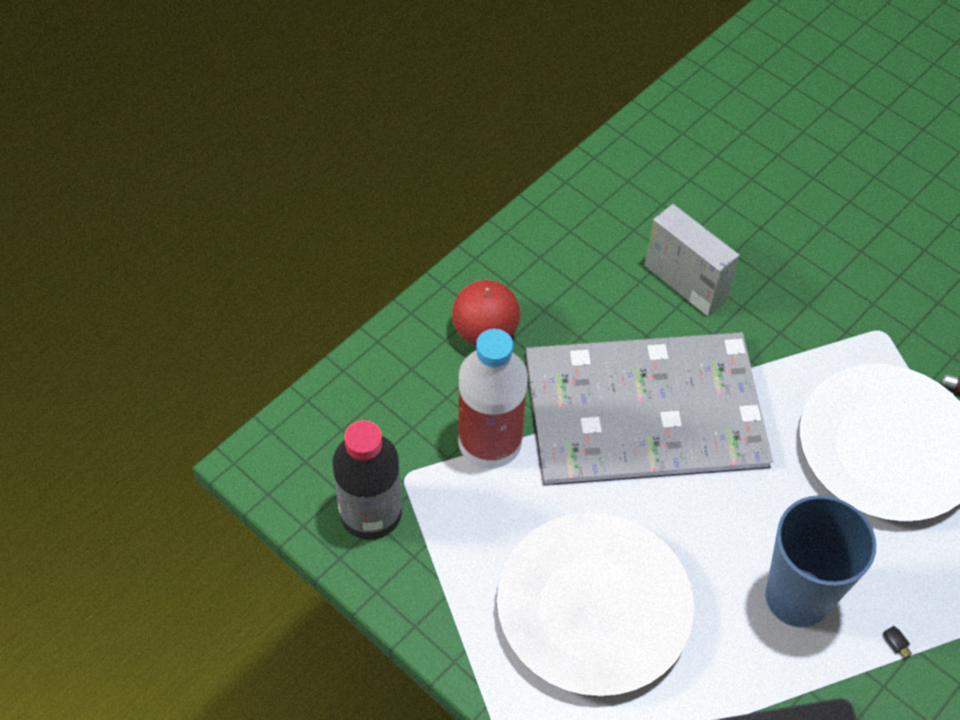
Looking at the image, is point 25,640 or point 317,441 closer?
point 317,441

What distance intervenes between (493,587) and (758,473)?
27.0 centimetres

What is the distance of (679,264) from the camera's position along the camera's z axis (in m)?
1.383

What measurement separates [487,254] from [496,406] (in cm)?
27.1

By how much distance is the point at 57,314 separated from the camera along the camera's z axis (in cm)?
241.1

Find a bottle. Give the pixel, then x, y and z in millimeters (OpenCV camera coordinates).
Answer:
[367, 482], at (-94, 102, 1180)

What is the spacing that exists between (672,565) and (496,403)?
0.687 feet

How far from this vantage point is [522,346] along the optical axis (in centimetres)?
137.8

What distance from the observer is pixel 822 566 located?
4.033 feet

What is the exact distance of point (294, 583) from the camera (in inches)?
84.57

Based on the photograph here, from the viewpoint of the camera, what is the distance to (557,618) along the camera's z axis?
1.219 metres

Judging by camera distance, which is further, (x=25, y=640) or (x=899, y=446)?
(x=25, y=640)

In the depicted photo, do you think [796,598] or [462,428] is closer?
[796,598]

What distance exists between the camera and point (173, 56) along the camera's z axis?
2.746 meters

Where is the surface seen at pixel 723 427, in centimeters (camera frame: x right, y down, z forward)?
(22.6, 6.3, 131.7)

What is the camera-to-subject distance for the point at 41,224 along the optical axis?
2516 millimetres

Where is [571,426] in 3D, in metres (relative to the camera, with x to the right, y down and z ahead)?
(0.085, 0.062, 1.315)

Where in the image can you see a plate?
(885, 441)

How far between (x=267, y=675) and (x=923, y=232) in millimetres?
1141
